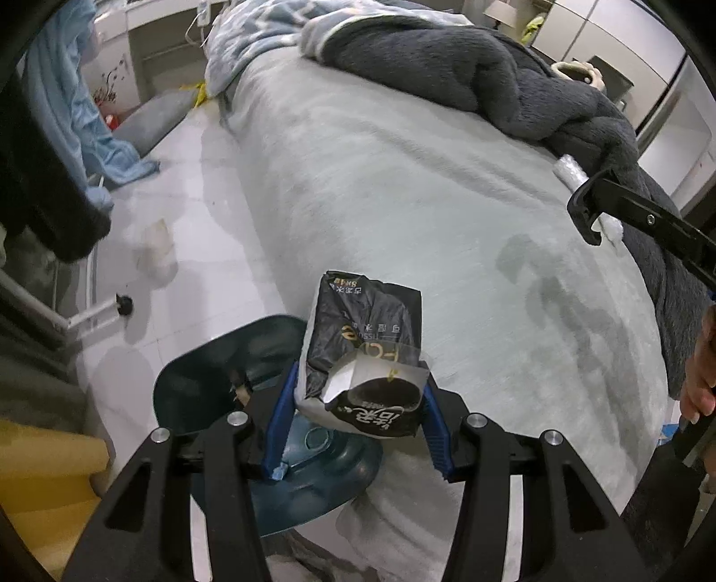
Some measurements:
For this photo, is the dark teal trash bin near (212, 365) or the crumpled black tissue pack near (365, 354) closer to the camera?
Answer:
crumpled black tissue pack
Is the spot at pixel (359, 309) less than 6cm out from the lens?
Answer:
no
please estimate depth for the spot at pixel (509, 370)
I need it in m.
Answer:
0.155
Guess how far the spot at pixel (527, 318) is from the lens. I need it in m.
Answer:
0.168
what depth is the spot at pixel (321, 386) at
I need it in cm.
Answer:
9.6
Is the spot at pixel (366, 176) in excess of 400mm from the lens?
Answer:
no
